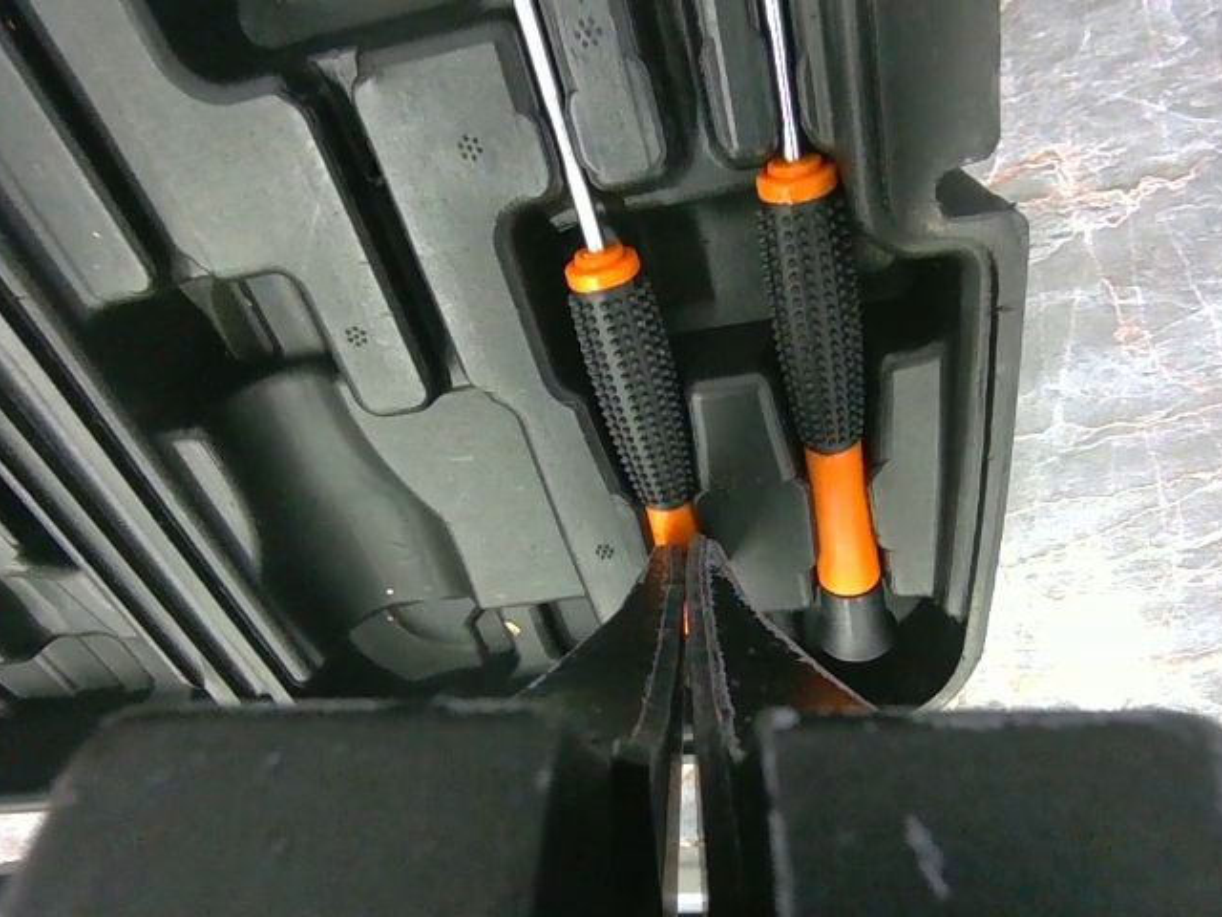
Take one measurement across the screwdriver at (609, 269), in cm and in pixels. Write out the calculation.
Real size ≈ 1.1 cm
Edge pixels: (567, 282), (639, 261)
Size in the image = sqrt((639 - 567)^2 + (282 - 261)^2) = 75 px
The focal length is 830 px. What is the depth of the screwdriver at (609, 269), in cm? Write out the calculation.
Depth = focal length * real size / size in the image = 830 * 1.1 / 75 = 12.2 cm
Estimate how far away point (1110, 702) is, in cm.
20.6
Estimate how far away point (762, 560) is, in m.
0.15
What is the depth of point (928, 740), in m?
0.03
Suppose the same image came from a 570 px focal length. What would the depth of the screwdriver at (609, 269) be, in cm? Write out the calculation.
Depth = focal length * real size / size in the image = 570 * 1.1 / 75 = 8.4 cm
